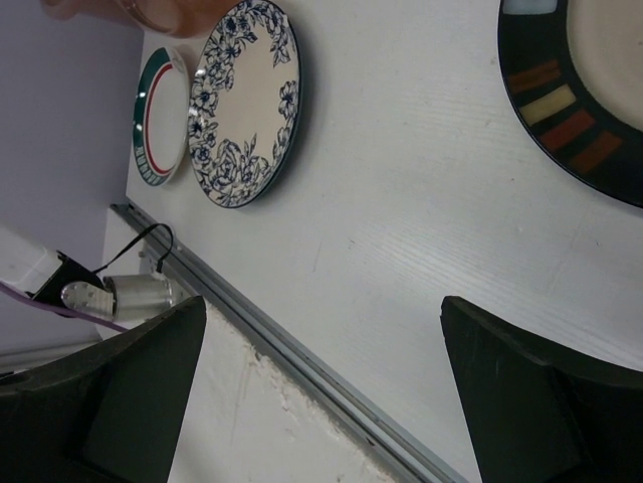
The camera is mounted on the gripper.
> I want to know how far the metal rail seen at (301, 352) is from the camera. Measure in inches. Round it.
15 inches
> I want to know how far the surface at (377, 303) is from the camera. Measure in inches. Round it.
12 inches
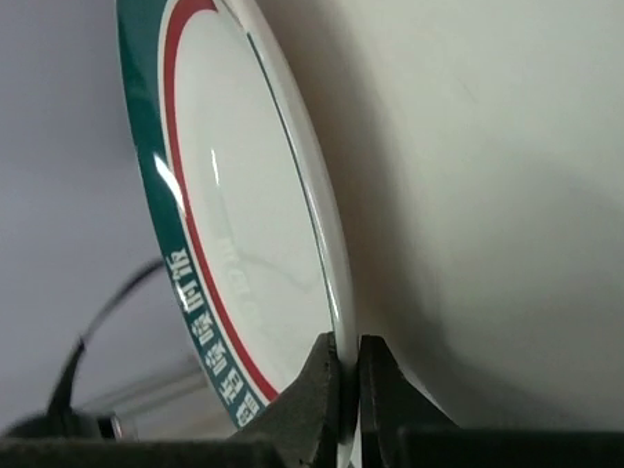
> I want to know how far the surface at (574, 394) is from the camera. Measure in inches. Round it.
4 inches
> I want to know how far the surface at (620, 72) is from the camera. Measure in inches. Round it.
3 inches
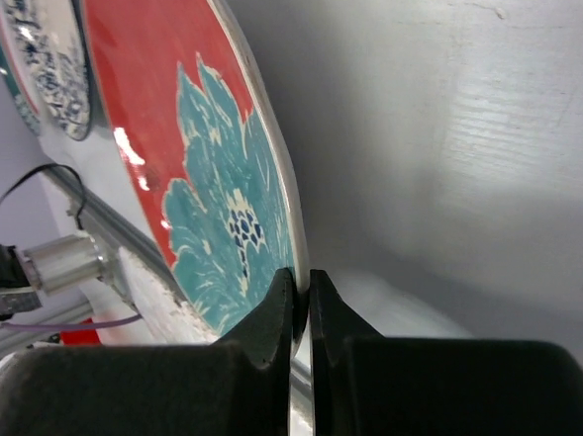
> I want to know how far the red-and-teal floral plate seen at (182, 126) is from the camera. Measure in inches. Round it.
8 inches
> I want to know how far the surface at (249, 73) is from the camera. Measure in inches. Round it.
4 inches
